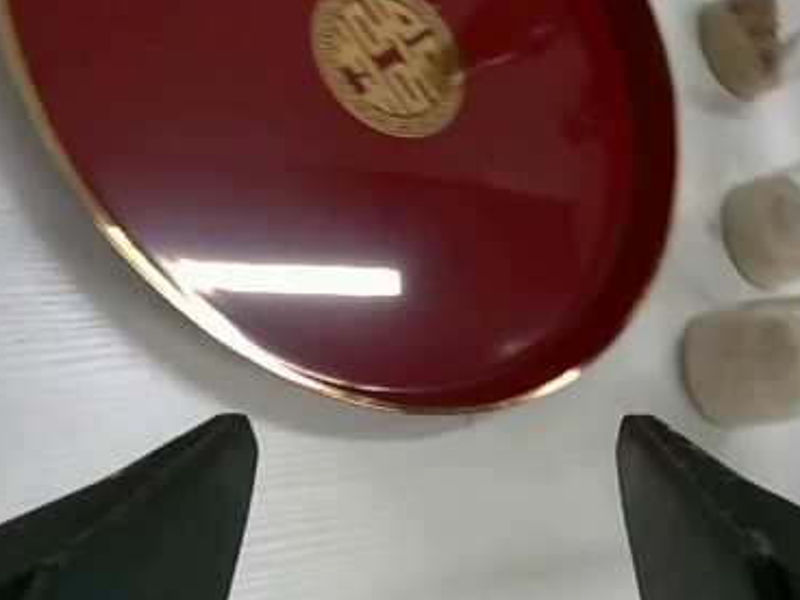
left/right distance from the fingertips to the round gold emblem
left 2.6 centimetres

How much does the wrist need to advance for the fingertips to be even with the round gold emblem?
23.2 centimetres

